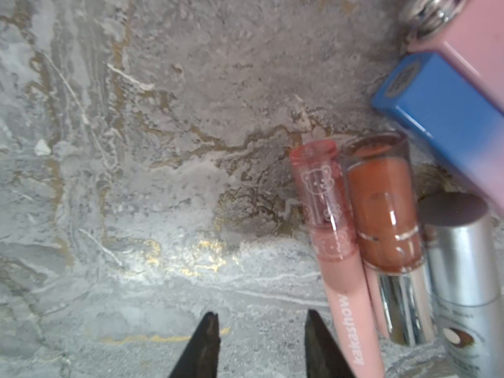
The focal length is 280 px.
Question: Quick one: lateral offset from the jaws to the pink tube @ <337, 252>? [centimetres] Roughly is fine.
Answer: 3 centimetres to the right

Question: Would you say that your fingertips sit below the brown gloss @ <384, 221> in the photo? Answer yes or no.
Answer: yes

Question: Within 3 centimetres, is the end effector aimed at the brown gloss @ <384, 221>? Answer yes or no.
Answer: no

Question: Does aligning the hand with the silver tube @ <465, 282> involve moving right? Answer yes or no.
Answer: yes

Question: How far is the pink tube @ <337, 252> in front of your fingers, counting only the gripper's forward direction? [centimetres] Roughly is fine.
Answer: approximately 2 centimetres

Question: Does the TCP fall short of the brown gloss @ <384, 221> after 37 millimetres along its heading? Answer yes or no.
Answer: no

